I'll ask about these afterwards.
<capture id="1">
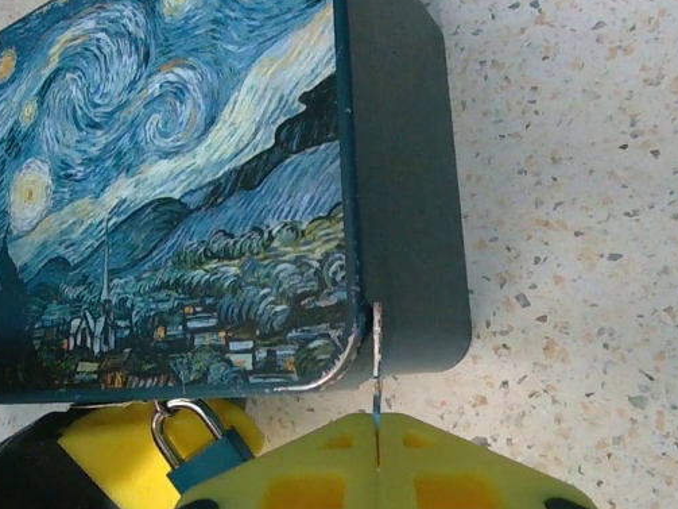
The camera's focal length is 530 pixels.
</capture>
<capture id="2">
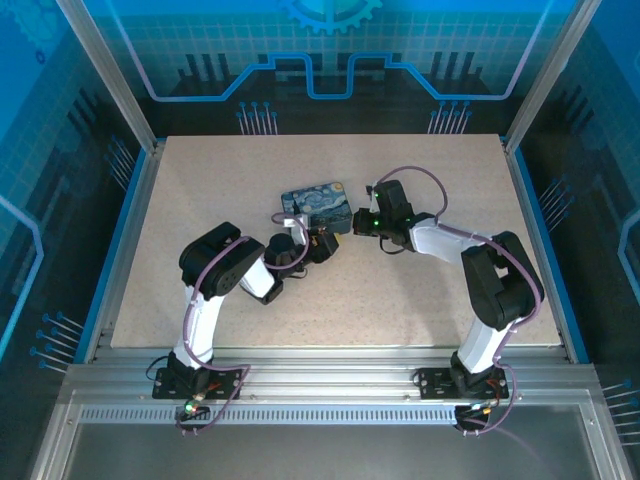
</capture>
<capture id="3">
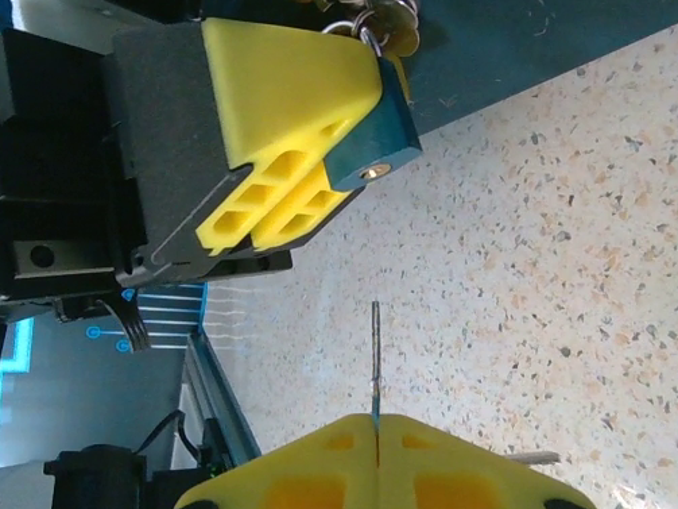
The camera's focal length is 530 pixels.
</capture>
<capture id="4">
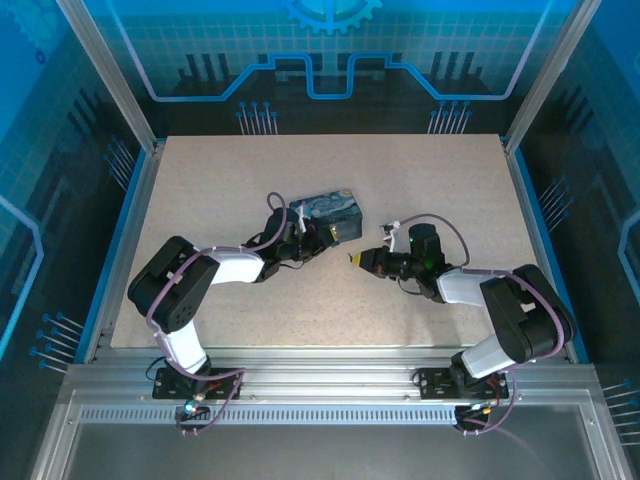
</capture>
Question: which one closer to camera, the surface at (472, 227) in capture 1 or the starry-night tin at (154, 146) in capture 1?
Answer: For the surface at (472, 227) in capture 1 versus the starry-night tin at (154, 146) in capture 1, closer to the camera is the starry-night tin at (154, 146) in capture 1.

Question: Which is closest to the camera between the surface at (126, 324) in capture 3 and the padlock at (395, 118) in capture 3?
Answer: Comparing the surface at (126, 324) in capture 3 with the padlock at (395, 118) in capture 3, the nearer to the camera is the padlock at (395, 118) in capture 3.

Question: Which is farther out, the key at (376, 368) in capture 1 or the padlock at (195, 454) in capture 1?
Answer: Of the pair the key at (376, 368) in capture 1 and the padlock at (195, 454) in capture 1, the one farther out is the padlock.

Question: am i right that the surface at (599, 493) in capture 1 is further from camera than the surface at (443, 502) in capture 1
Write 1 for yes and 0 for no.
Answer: 1

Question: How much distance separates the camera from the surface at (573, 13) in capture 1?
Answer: The distance between the lens and the surface at (573, 13) in capture 1 is 160 millimeters.

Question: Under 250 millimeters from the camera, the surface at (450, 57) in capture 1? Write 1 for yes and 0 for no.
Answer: 1

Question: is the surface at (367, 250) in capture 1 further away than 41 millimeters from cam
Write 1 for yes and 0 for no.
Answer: 1

